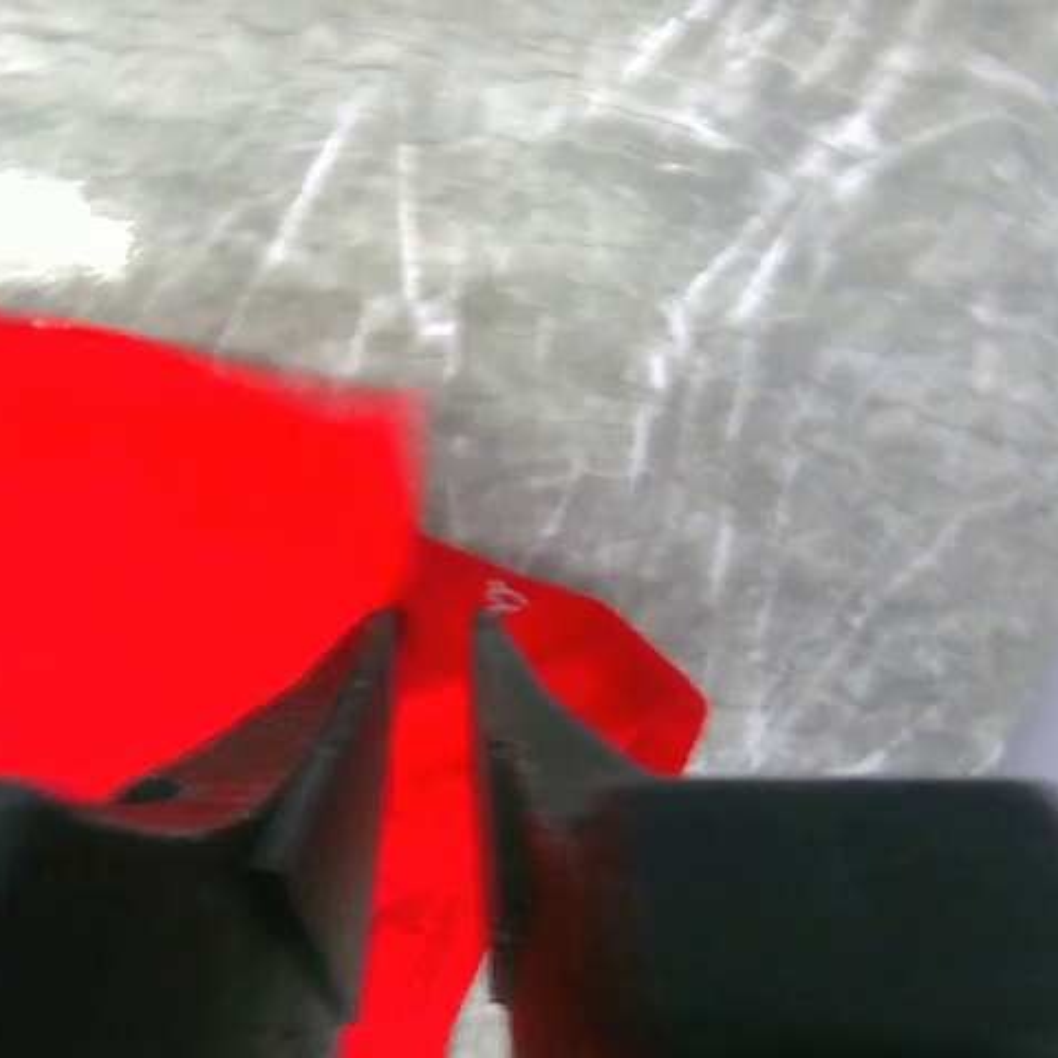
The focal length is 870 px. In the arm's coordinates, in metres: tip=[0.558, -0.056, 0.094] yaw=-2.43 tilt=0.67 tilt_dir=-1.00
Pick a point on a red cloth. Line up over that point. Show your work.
Red cloth: at (38, 549)
Where the gripper would land: (411, 544)
Offset right in the picture ≈ -0.088 m
Offset up in the picture ≈ 0.001 m
Picture right, in the arm's axes = (cos(yaw), sin(yaw)) = (cos(-2.43), sin(-2.43)) = (-0.757, -0.653)
Picture up, in the arm's axes = (-sin(yaw), cos(yaw)) = (0.653, -0.757)
Move = offset right * picture right + offset up * picture up = -0.088 * (-0.757, -0.653) + 0.001 * (0.653, -0.757) = (0.067, 0.057) m
Target = tip + move = (0.558, -0.056) + (0.067, 0.057) = (0.625, 0.001) m
Length of the move = sqrt(0.067^2 + 0.057^2) = 0.088 m
Lined up before moving (within 0.02 m)? 0.088 >= 0.02, so no
